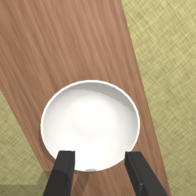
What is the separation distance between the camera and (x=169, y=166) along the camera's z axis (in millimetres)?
278

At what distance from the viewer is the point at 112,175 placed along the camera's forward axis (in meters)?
0.27

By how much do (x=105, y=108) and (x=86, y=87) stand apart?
0.167 ft

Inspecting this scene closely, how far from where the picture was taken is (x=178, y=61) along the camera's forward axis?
0.23 metres

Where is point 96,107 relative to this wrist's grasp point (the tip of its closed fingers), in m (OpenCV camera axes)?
(-0.004, -0.032, 0.116)

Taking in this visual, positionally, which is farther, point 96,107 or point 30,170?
point 30,170

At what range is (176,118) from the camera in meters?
0.26

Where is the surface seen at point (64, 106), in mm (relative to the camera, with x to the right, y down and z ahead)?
(-53, 13, 216)

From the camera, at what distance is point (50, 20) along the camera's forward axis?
195 millimetres

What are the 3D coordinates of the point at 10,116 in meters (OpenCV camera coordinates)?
(-0.144, 0.030, 0.223)

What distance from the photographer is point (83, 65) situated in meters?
0.21

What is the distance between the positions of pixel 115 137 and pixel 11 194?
8.94 inches

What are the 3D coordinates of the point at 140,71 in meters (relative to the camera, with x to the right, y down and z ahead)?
(0.068, -0.041, 0.228)

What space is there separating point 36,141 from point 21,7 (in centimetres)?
20.5

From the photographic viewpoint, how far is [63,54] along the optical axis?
0.681 feet

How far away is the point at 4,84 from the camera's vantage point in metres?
0.21

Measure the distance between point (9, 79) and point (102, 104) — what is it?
149 millimetres

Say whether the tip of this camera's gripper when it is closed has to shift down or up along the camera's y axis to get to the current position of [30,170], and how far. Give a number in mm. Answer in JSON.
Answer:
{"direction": "down", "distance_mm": 86}

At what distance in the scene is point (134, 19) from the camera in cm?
20.8

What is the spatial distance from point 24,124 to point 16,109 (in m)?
0.03

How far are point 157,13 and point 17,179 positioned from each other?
0.36 metres
